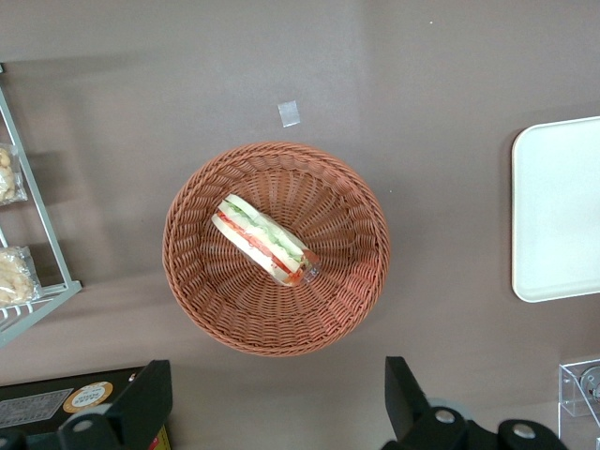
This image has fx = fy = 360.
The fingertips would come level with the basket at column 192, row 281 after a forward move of 31.9 cm.
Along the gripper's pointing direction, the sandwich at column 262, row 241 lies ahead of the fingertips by 25.6 cm.
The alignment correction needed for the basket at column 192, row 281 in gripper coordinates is 13.4 cm left and 7.1 cm down.
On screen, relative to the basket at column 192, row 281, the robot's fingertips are lower.
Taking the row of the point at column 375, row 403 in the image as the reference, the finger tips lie above it.
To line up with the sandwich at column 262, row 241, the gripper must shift left.
